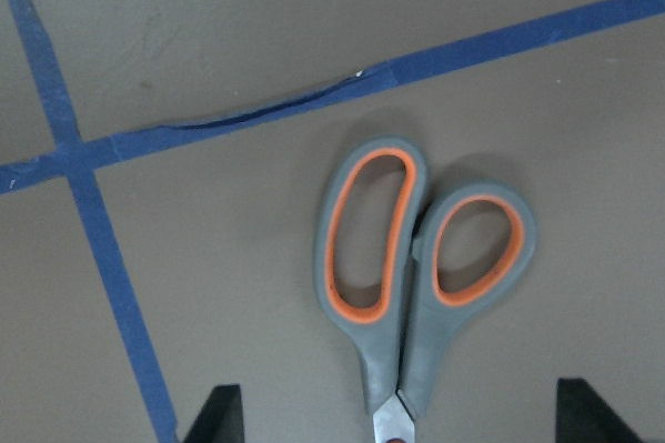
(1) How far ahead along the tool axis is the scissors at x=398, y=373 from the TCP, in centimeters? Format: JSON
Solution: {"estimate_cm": 3.3}
